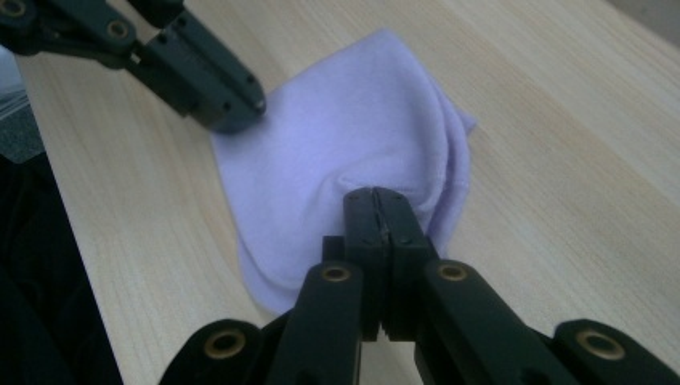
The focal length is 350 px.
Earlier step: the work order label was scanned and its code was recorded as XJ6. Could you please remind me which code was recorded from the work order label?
The code was XJ6.

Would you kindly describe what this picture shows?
Black robot grippers are positioned over a folded light-purple cloth on a pale wood-grain table.

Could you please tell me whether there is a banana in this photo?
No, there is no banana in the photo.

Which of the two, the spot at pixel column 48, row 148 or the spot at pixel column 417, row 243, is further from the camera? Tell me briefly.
My answer is the spot at pixel column 48, row 148.

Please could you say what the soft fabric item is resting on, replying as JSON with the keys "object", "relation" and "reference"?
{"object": "purple cloth", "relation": "on", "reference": "wooden table"}

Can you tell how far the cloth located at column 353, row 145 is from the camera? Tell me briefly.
Maybe 11 cm.

